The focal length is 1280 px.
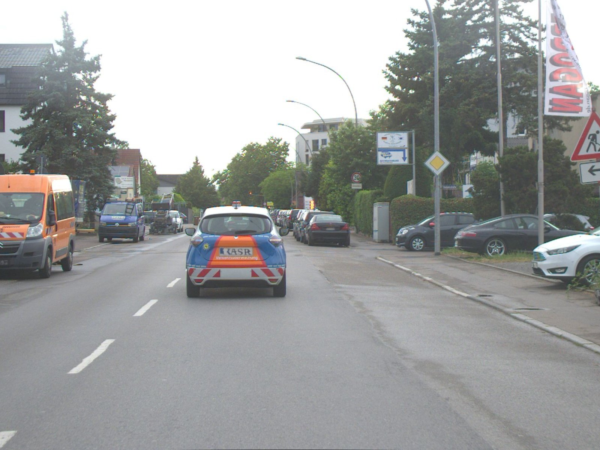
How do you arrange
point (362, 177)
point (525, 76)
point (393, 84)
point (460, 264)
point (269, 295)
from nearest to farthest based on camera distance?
1. point (269, 295)
2. point (460, 264)
3. point (525, 76)
4. point (393, 84)
5. point (362, 177)

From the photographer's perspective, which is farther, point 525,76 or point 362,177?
point 362,177

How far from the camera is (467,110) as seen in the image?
52.4 meters

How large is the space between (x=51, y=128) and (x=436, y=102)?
76.8ft

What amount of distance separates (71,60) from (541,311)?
190 feet

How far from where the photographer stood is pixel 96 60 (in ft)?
242

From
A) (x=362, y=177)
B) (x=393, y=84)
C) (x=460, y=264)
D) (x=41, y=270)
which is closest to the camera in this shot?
(x=41, y=270)

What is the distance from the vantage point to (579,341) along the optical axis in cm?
1503

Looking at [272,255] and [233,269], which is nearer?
[233,269]

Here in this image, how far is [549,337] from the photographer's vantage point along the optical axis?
15.6 m

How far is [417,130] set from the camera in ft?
171

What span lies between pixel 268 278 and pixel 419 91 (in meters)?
40.1

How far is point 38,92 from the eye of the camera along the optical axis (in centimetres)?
7296

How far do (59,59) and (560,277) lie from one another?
53.5 metres

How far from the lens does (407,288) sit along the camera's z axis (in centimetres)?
2454

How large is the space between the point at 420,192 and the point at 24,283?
89.4 ft

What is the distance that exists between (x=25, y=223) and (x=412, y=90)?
32.9 meters

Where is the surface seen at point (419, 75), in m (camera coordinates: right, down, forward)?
(5.59, -6.99, 60.48)

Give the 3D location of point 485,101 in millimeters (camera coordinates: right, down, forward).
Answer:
(7528, -4979, 52350)

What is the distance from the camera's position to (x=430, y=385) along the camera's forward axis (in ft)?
36.7

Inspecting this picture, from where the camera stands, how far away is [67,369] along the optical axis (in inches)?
482

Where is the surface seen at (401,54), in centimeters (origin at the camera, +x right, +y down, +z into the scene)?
(483, -802, 6096)

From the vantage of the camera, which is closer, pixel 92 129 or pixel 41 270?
pixel 41 270
